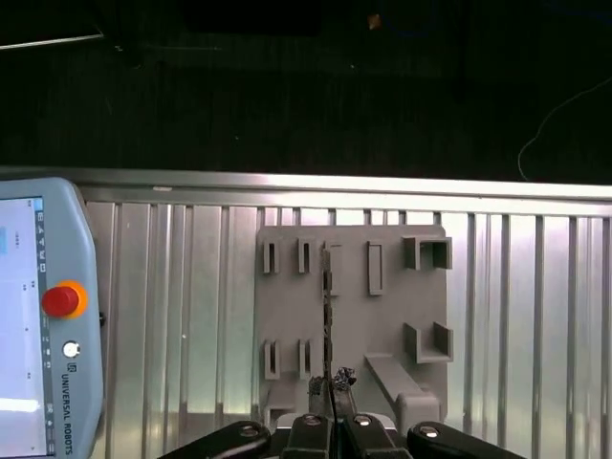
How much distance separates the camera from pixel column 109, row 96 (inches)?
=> 48.2 in
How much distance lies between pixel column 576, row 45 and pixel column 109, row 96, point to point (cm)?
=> 157.2 cm
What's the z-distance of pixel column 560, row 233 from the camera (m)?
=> 0.429 m
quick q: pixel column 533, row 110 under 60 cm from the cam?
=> no
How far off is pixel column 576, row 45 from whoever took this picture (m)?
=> 1.275 m
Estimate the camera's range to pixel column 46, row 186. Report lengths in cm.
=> 37.5 cm
